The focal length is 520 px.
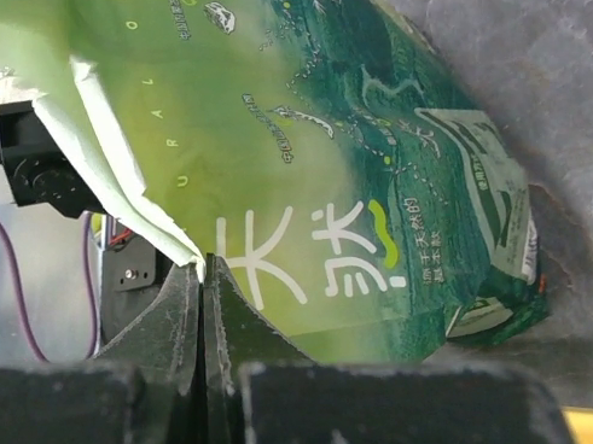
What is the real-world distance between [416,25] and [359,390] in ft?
1.15

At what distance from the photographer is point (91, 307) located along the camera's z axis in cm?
53.9

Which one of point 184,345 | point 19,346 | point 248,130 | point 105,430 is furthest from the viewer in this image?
point 19,346

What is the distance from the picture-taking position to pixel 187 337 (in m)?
0.09

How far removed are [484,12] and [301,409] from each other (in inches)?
13.15

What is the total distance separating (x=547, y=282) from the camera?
0.904 feet

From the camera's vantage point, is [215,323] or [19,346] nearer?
[215,323]

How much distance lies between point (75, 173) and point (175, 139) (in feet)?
1.03

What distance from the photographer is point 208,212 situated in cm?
13.9

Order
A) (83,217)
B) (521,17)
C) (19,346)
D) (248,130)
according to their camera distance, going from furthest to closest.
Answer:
(19,346) → (83,217) → (521,17) → (248,130)

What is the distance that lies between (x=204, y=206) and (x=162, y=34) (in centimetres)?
5.5

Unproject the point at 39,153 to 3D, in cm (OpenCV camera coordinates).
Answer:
(-20.4, -5.4, 38.5)

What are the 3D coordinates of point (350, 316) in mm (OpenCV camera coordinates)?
(15, 27, 154)

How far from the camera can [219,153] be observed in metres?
0.14

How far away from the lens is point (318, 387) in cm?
3.4

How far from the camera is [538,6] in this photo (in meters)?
0.30

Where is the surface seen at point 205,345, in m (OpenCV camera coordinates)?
(-0.015, 0.021, 0.086)

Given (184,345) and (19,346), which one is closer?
(184,345)

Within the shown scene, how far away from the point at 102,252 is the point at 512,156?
413 mm

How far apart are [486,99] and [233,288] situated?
245mm

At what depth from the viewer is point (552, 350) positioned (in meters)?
0.27

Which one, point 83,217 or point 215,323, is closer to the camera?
point 215,323

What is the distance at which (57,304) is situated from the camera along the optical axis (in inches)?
23.47
